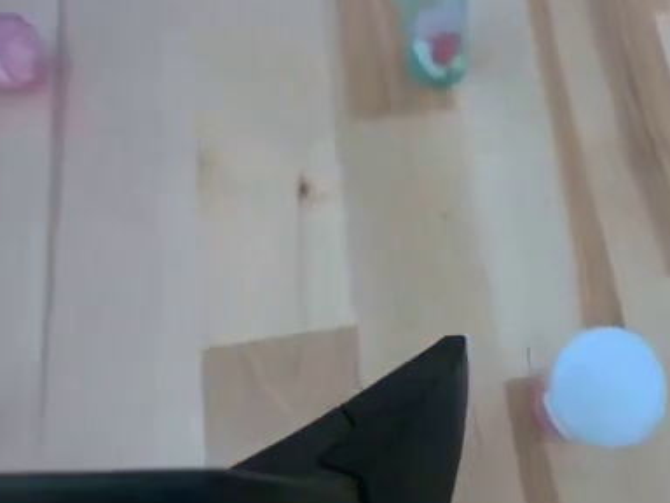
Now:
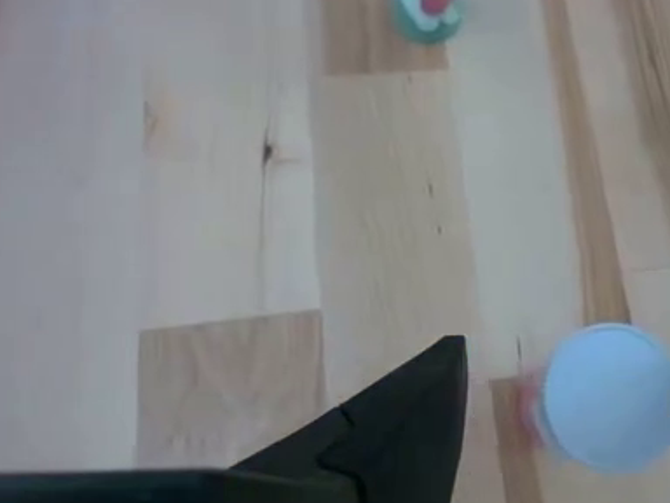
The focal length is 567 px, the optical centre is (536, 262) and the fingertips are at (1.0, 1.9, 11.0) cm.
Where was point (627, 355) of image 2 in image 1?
[622, 354]
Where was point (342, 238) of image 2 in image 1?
[371, 262]
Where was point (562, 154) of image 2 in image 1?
[559, 180]
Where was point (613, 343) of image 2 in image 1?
[609, 344]
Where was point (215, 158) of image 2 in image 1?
[258, 197]
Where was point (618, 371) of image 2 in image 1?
[612, 365]
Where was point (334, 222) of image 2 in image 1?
[363, 248]
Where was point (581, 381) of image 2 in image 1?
[582, 378]
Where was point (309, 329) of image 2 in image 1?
[347, 342]
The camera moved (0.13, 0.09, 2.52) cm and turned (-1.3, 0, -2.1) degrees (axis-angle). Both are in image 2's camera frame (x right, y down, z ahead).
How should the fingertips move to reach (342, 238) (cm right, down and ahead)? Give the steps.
Same point in image 1: (371, 262)
Lens distortion: small
Without the rotation = (371, 262) rotated by (1.3, 0, 2.1) degrees = (371, 243)
Shift in x = 371 - 342 = 29 px
Pixels from centre = 371 - 536 = -165 px
Depth = (focal length * move right - pixels from centre * move ahead) / shift = (567 * 0.13 - (-165) * 2.52) / 29 = (73.71 - (-415.8)) / 29 = 489.51 / 29 = 16.9 cm
Right of the camera = (x - centre x) * depth / focal length = (342 - 536) * 16.9 / 567 = -5.8 cm
Down from the camera = (y - centre y) * depth / focal length = (238 - 262) * 16.9 / 567 = -0.7 cm
From the fingertips = (right, down, depth) - fingertips = (-5.8, -0.7, 16.9) - (1.0, 1.9, 11.0) = (-6.8, -2.6, 5.9) cm
Between the fingers? no
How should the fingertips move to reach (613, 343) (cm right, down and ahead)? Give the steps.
Same point in image 1: (609, 344)
Lens distortion: small, but there's too little parallax to triangulate reliably
Depth ~ 10.3 cm
Right of the camera = (x - centre x) * depth / focal length = (613 - 536) * 10.3 / 567 = 1.4 cm
Down from the camera = (y - centre y) * depth / focal length = (343 - 262) * 10.3 / 567 = 1.5 cm
From the fingertips = (right, down, depth) - fingertips = (1.4, 1.5, 10.3) - (1.0, 1.9, 11.0) = (0.4, -0.4, -0.7) cm
Between the fingers? yes
